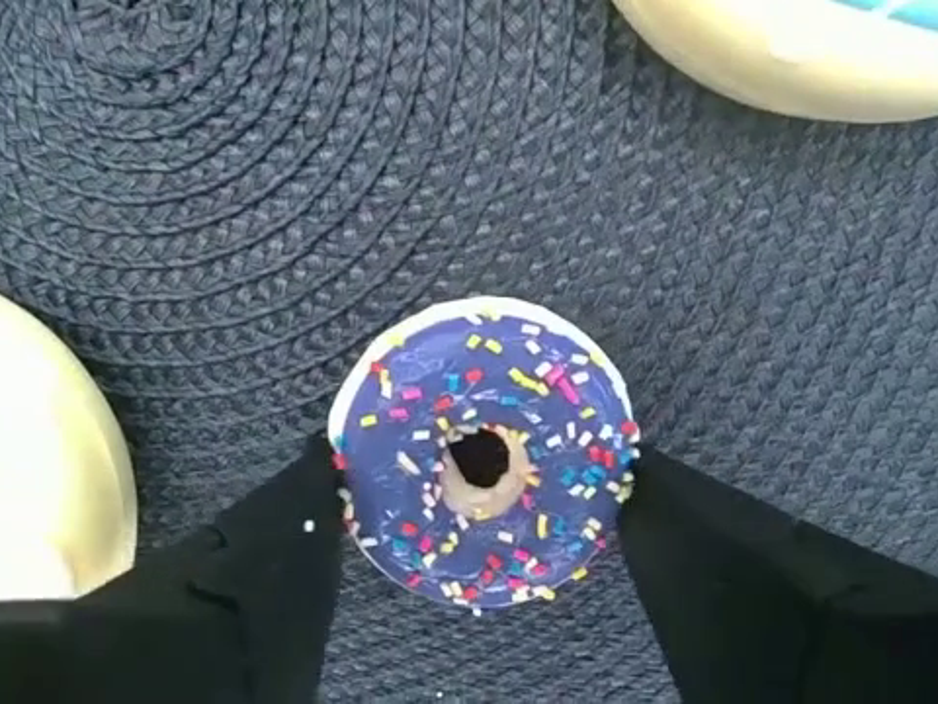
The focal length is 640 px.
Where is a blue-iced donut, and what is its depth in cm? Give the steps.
Position in the image: (477, 530)
Edges: (461, 302), (511, 603)
Span in the image = √((511 − 461)² + (603 − 302)²) = 305 px
True span ≈ 4.7 cm
Depth = focal length × true span / span in the image = 640 × 4.7 / 305 = 9.9 cm
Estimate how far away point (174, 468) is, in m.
0.115
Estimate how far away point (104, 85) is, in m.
0.101
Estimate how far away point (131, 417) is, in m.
0.113
